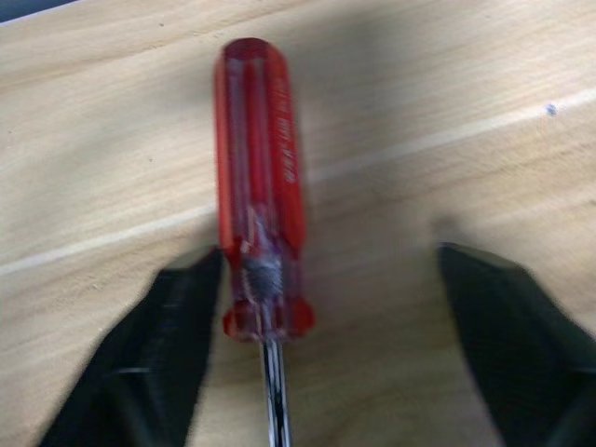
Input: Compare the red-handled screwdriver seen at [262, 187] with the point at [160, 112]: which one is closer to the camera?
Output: the red-handled screwdriver seen at [262, 187]
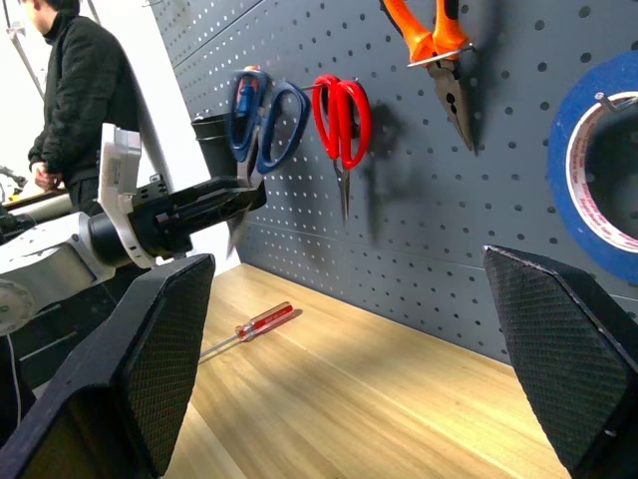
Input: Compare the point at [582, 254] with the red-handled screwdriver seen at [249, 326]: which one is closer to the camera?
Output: the point at [582, 254]
